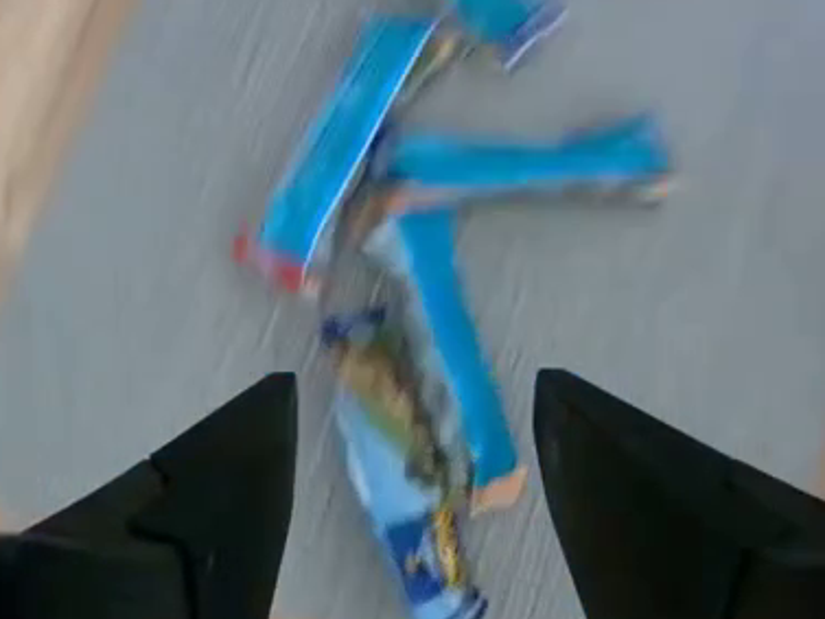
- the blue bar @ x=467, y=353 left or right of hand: right
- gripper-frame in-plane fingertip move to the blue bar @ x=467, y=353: 1.3 inches to the right, 2.8 inches down
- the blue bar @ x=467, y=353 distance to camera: 11.5 inches
